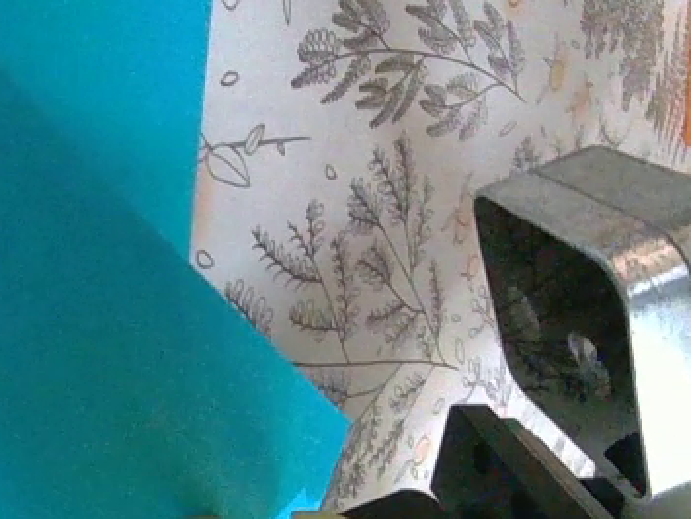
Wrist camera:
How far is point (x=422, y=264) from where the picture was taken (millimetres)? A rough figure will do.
197
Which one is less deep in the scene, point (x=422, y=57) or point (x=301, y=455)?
point (x=301, y=455)
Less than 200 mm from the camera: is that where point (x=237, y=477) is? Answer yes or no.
Yes
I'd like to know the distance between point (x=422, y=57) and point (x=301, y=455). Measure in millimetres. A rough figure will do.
104
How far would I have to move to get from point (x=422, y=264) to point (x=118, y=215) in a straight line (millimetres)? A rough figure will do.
115
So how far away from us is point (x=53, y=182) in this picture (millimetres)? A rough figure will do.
85
